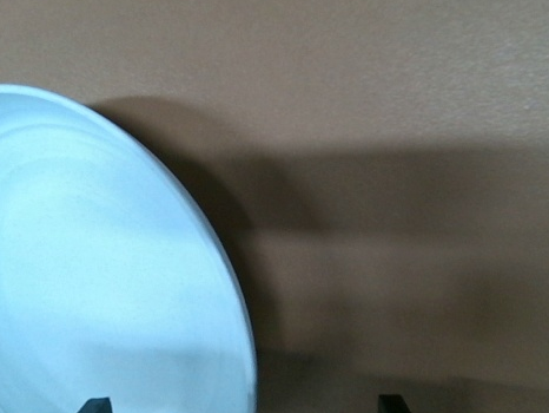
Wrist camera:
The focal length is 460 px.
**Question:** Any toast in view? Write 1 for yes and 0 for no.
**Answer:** 0

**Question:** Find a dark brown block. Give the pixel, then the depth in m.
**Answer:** No dark brown block in view, so I can't say.

